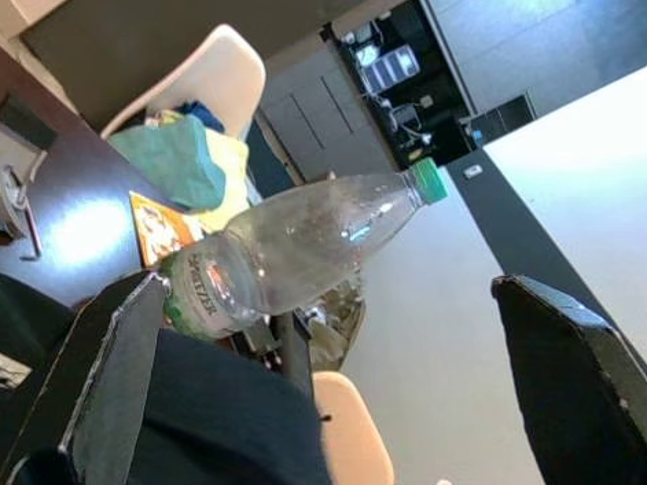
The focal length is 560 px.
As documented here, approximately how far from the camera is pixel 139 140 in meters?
1.016

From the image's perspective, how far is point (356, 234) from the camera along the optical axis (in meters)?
0.387

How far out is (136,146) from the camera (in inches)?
39.81

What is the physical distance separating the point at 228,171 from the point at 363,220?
904 mm

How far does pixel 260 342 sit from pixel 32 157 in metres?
0.318

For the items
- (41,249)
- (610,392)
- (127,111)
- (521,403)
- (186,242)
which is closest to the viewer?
(610,392)

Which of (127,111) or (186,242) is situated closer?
(186,242)

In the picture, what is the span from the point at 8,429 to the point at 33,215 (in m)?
0.379

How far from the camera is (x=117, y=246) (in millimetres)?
489

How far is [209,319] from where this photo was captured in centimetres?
40.6

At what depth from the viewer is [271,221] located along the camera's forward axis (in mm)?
409

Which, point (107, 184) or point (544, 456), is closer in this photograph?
point (544, 456)

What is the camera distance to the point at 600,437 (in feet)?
0.255

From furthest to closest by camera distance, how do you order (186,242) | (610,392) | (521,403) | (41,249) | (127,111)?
(127,111), (186,242), (41,249), (521,403), (610,392)

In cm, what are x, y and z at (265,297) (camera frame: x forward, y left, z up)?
(40.1, 4.1, -3.9)

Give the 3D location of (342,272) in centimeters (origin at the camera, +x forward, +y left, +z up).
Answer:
(39.6, -1.3, -2.1)

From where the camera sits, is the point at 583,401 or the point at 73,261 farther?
the point at 73,261

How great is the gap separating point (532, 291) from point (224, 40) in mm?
1090

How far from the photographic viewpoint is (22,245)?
37.8 cm

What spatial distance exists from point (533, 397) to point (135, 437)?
6.5 centimetres

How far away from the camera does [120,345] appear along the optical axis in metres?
0.084

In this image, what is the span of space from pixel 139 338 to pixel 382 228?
30.7 cm

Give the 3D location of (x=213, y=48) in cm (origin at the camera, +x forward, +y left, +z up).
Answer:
(108.0, 21.6, 38.0)
